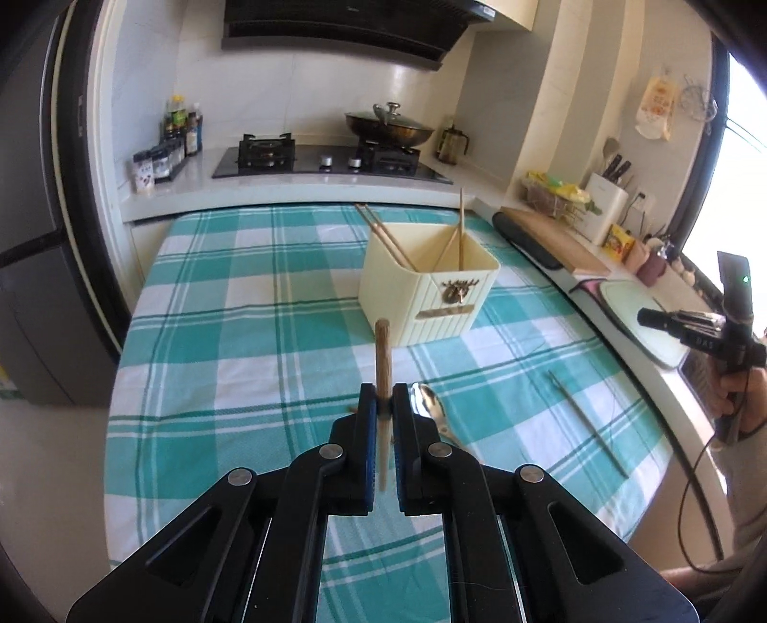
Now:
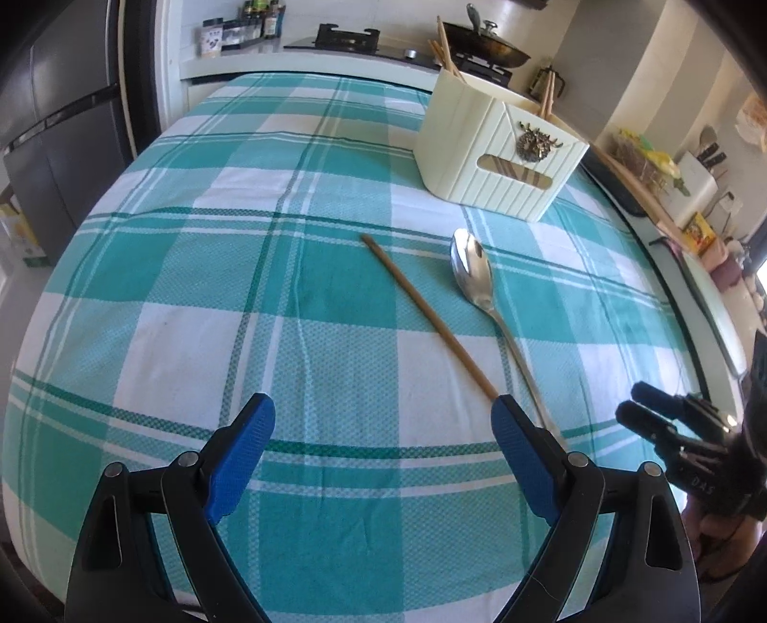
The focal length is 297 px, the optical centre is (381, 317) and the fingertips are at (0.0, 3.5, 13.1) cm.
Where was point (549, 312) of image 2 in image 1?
[489, 412]
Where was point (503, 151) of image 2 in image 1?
[433, 305]
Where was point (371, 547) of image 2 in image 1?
[421, 588]
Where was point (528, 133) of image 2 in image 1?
[450, 287]
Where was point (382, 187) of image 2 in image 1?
[347, 353]
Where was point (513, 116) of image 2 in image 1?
[437, 280]
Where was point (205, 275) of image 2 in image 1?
[257, 465]
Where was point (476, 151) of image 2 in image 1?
[413, 312]
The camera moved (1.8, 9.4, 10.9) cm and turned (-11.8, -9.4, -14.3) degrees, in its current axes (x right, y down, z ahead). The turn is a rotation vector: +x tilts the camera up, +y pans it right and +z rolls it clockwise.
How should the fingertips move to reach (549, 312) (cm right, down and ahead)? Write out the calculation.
Same point in image 1: (489, 412)
Lens distortion: too large to triangulate
Depth by eye ≈ 23.8 cm
Right of the camera ≈ 15.3 cm
Down from the camera ≈ -0.4 cm
From the fingertips = (right, down, depth) − fingertips = (15.3, -0.4, 23.8) − (0.0, 3.5, 13.1) = (15.3, -3.9, 10.7) cm
Between the fingers? no
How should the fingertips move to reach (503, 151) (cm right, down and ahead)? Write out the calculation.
Same point in image 1: (433, 305)
Lens distortion: too large to triangulate
Depth by eye ≈ 23.4 cm
Right of the camera ≈ 11.7 cm
Down from the camera ≈ -15.8 cm
From the fingertips = (right, down, depth) − fingertips = (11.7, -15.8, 23.4) − (0.0, 3.5, 13.1) = (11.7, -19.3, 10.3) cm
Between the fingers? no
